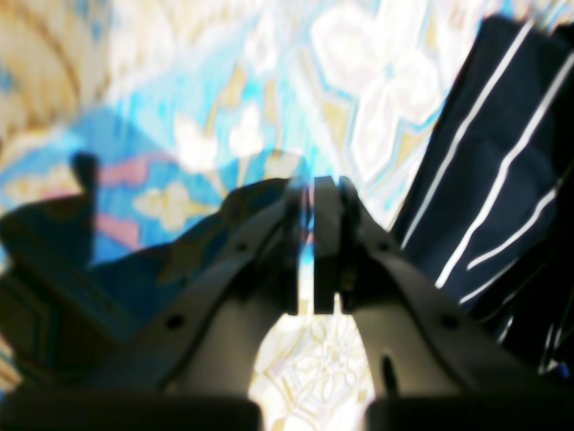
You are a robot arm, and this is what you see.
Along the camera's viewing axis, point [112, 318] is 11.3 centimetres out.
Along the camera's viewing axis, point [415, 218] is 16.3 centimetres out.
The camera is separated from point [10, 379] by 10.3 centimetres.
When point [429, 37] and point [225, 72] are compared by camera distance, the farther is point [429, 37].
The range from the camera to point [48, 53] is 9.4 centimetres.
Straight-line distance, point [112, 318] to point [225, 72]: 9.1 centimetres.
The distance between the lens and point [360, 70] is 14.4 centimetres.
